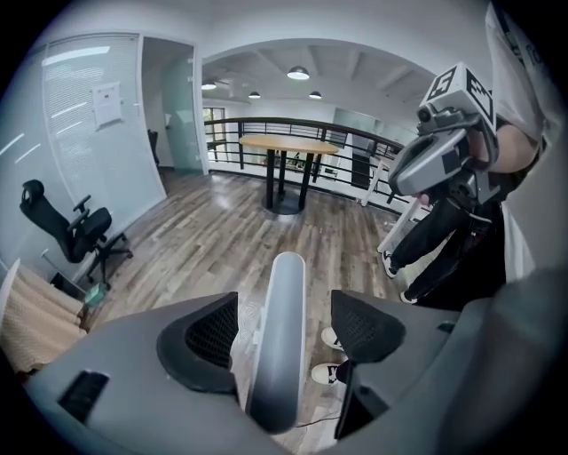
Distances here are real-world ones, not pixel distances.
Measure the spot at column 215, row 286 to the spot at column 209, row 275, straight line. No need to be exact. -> approximately 10 centimetres
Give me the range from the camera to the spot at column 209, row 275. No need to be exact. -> approximately 89 centimetres
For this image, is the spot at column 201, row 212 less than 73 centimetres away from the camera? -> no
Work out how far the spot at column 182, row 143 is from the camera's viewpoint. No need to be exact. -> approximately 190 centimetres
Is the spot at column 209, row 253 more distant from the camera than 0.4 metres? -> yes
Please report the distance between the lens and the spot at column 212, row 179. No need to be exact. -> approximately 208 centimetres
